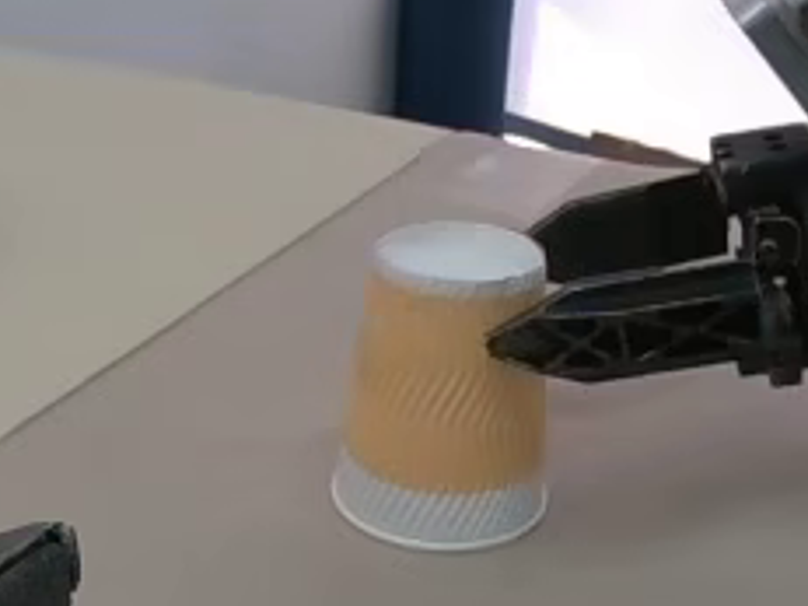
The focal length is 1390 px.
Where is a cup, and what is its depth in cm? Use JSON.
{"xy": [438, 474], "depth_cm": 42.9}
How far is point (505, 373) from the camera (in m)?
0.42
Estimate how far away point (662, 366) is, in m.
0.41
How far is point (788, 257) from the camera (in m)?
0.39
